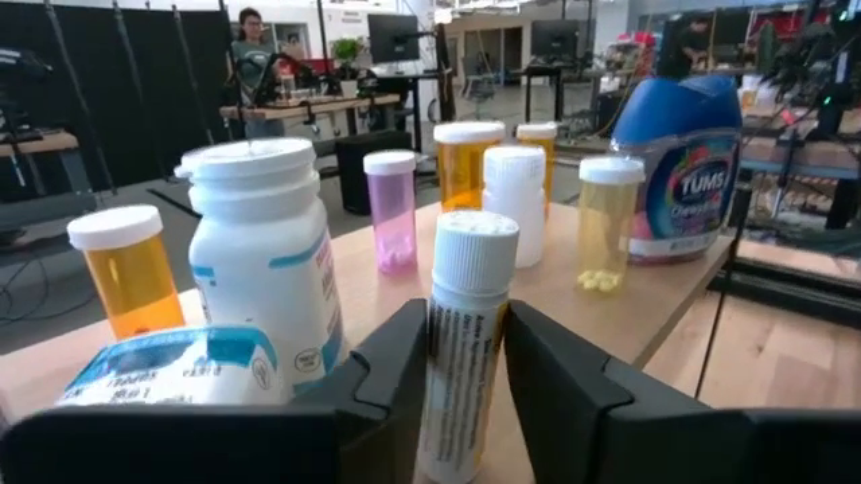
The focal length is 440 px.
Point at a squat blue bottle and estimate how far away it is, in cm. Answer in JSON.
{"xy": [680, 167], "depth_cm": 20.8}
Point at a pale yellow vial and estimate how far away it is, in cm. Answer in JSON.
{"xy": [606, 222], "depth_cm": 19.5}
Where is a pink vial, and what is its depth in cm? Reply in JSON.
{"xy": [392, 207], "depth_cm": 22.6}
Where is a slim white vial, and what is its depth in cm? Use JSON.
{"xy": [460, 342], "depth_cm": 9.9}
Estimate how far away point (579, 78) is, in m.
5.186
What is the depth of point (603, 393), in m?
0.063
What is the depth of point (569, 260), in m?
0.237
